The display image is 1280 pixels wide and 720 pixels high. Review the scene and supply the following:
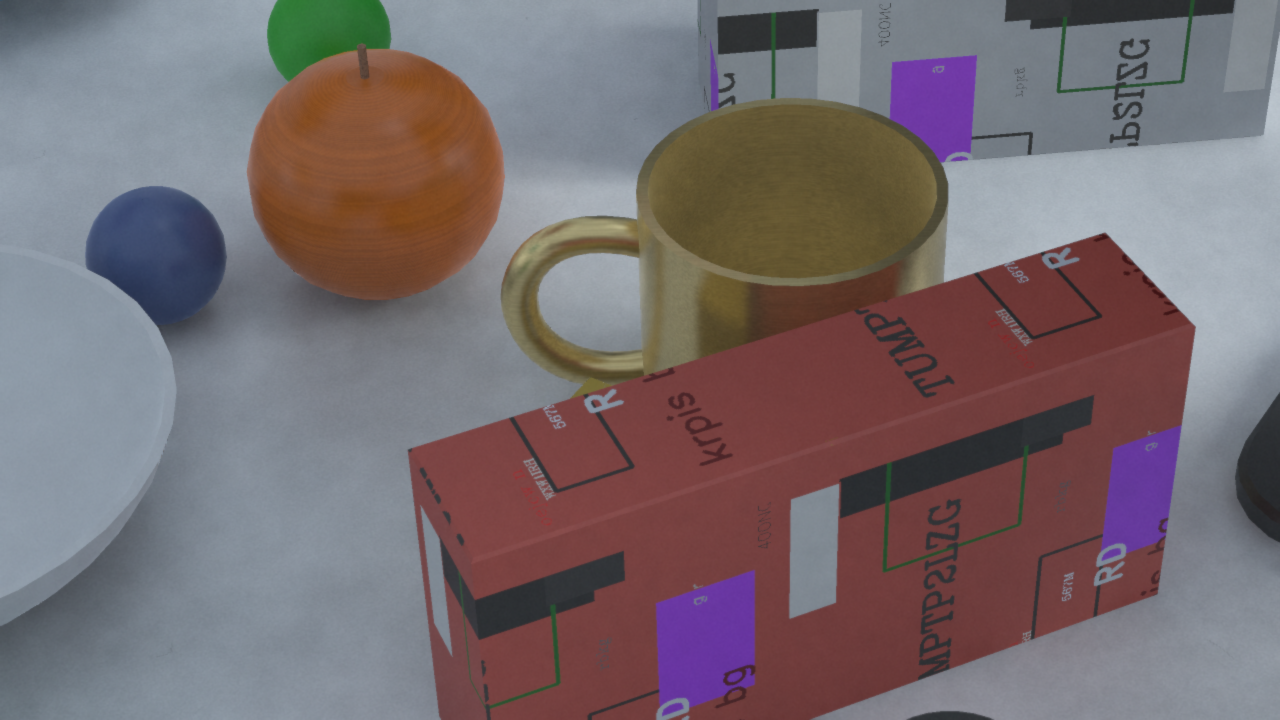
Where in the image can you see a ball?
(323, 31)

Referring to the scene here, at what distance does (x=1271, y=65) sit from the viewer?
2.585 feet

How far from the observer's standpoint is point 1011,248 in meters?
0.767

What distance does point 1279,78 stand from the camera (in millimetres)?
829

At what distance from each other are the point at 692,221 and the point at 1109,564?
0.148 m

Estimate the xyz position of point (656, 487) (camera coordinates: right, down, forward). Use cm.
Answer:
(0.4, 2.8, 56.3)

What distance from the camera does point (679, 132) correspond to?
0.682 metres

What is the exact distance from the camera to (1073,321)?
602 mm

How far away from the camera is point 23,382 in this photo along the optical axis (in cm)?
71.6

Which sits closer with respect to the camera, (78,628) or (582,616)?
(582,616)

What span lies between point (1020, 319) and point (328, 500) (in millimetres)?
200

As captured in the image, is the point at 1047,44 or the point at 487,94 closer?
the point at 1047,44

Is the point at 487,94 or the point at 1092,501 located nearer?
the point at 1092,501

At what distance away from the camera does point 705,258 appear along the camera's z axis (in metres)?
0.715

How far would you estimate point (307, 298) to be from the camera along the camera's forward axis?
2.490ft

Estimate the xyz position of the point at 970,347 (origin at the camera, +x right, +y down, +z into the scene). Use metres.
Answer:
(0.076, -0.003, 0.596)

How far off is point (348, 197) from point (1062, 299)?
20.9cm

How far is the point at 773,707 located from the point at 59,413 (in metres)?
0.220
